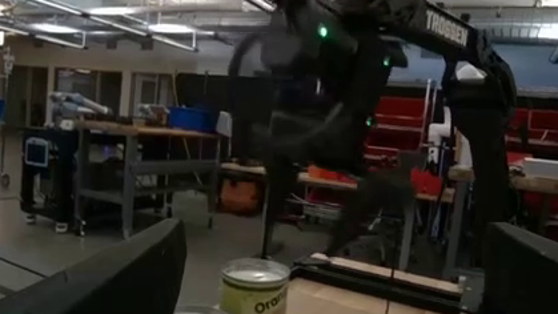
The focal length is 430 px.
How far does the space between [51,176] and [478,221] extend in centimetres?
393.4

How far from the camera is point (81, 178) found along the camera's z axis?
3711mm

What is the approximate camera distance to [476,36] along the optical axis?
518 mm

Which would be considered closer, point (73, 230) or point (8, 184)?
point (73, 230)

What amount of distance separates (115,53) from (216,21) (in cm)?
125.9

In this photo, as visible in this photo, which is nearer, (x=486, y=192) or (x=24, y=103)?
(x=486, y=192)

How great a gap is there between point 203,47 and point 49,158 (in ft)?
7.001

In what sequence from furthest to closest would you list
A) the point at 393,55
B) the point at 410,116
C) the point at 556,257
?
the point at 410,116 > the point at 393,55 > the point at 556,257

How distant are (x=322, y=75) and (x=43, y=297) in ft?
1.113

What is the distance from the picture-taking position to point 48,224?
12.894 ft

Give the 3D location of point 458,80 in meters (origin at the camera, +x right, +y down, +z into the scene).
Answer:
(0.245, -0.104, 0.573)

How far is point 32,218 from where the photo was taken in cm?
402.3

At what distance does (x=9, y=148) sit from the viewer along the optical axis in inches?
202.81

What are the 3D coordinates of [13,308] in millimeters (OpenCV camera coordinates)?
(-38, 22, 64)

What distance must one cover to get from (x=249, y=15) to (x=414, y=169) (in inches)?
116.17

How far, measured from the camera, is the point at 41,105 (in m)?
5.197

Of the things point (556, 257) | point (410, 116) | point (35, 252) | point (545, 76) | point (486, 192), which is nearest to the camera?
point (556, 257)

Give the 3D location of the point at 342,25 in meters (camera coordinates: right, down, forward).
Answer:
(0.055, -0.112, 0.371)

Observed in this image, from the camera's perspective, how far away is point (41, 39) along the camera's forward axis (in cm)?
525.9

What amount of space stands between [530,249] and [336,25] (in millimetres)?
305

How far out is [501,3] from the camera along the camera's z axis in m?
3.636

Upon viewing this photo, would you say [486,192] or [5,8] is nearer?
[486,192]

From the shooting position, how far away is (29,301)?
6.5 centimetres
